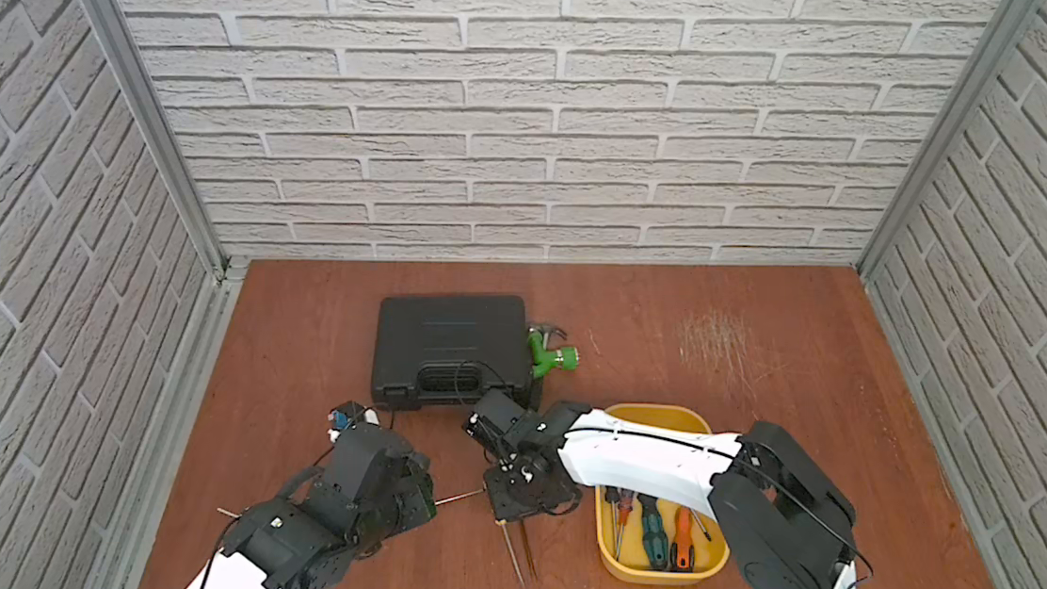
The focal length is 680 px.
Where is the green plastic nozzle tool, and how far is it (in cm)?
(566, 359), 106.3 cm
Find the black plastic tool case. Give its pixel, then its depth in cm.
(434, 352), 102.3 cm
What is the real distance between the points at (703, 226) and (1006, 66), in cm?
46.7
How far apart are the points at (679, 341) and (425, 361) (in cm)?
41.9
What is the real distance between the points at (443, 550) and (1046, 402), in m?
0.789
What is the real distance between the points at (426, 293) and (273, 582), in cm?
71.2
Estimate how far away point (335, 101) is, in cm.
102.3
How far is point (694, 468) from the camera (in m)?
0.565
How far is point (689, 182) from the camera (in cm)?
113.8
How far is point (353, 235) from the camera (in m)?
1.233
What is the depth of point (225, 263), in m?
1.253
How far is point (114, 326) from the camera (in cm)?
94.9
